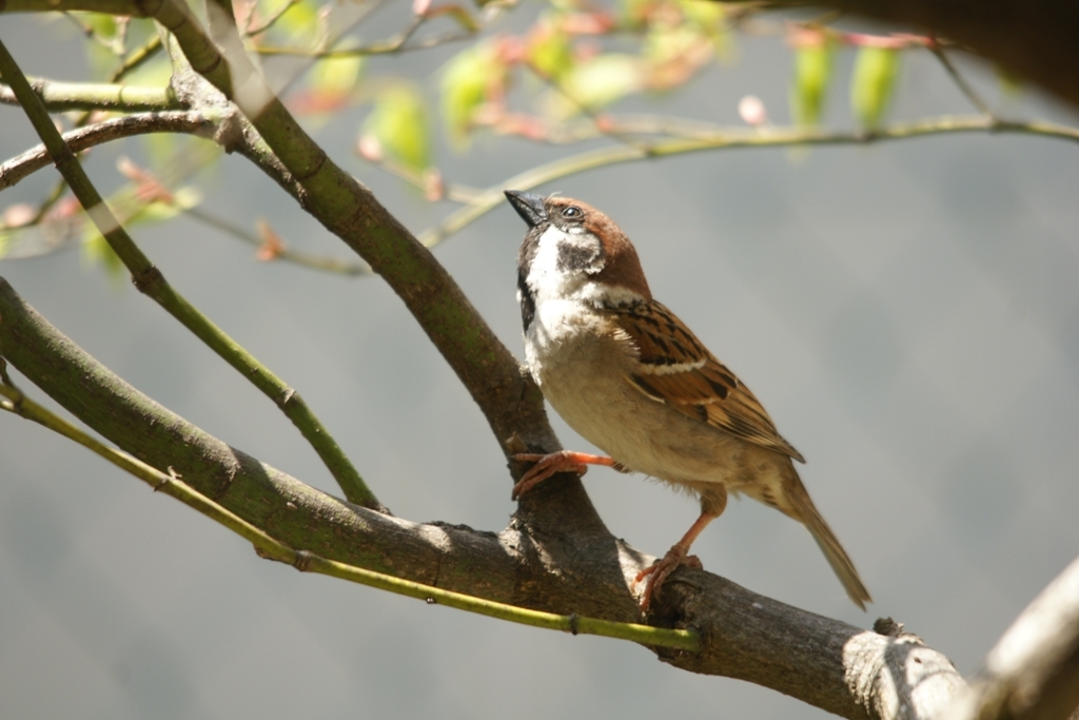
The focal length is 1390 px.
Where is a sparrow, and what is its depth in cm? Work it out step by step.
Location: (644, 385)
Endpoints: (505, 193), (861, 608)
Apparent size = √((861 − 505)² + (608 − 193)²) = 547 px
Actual size ≈ 13.0 cm
Distance = focal length × actual size / apparent size = 1390 × 13.0 / 547 = 33.0 cm
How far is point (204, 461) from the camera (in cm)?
23.9
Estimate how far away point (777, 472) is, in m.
0.34
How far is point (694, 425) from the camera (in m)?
0.33
